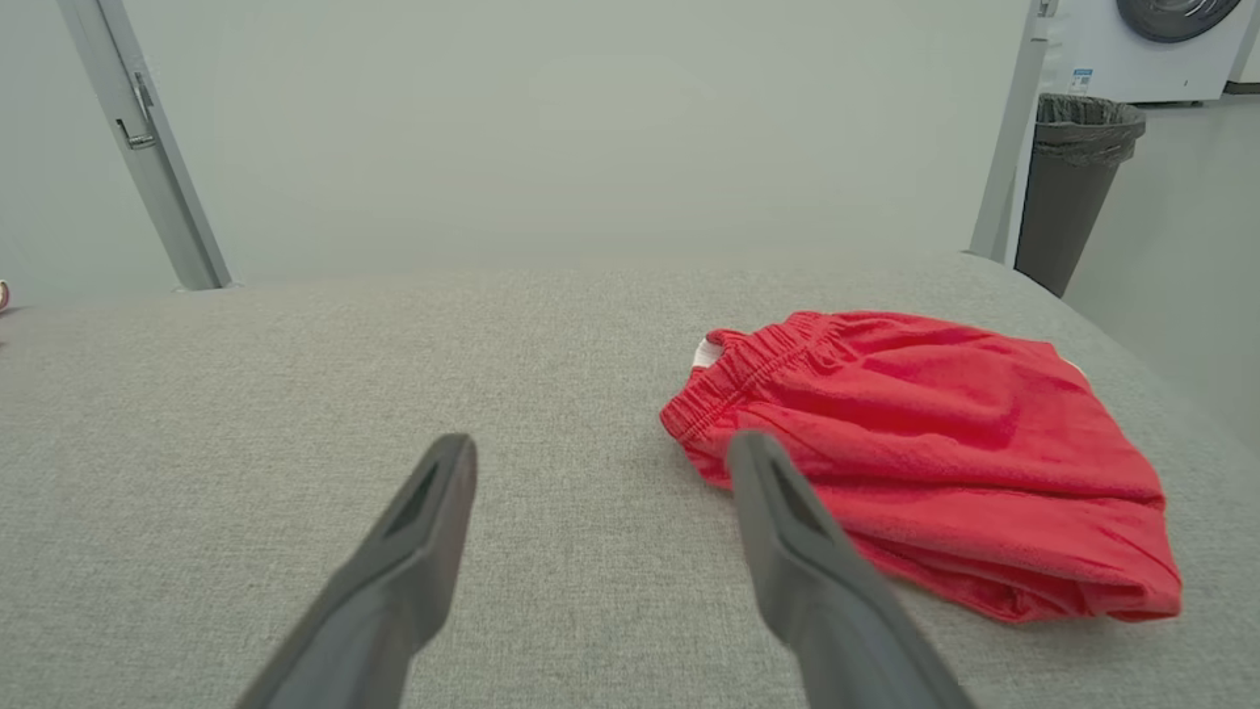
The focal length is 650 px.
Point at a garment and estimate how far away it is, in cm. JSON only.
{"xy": [967, 458], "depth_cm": 22.0}
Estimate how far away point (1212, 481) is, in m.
0.258
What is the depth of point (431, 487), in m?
0.094
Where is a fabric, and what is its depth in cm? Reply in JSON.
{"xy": [34, 577], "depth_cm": 25.4}
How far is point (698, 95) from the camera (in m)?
0.680
